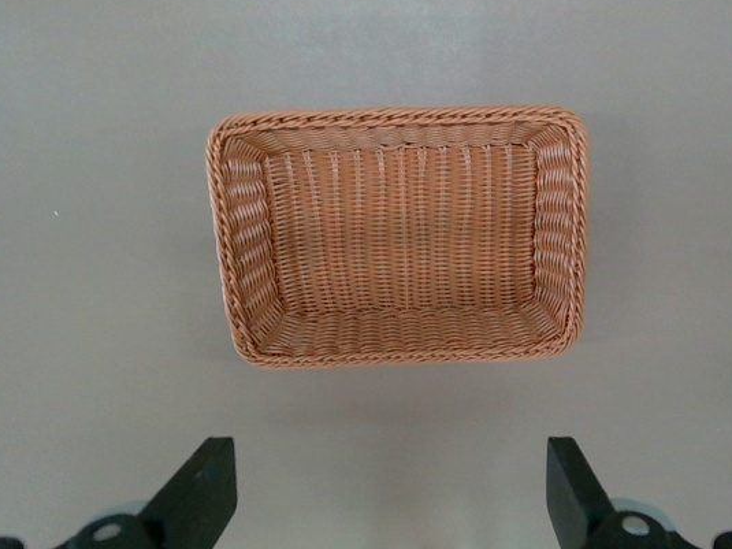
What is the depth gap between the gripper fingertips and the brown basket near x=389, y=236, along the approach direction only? 39.0 cm
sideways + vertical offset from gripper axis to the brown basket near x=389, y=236 Left 2.8 cm, up 4.1 cm
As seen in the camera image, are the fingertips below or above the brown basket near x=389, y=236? Below
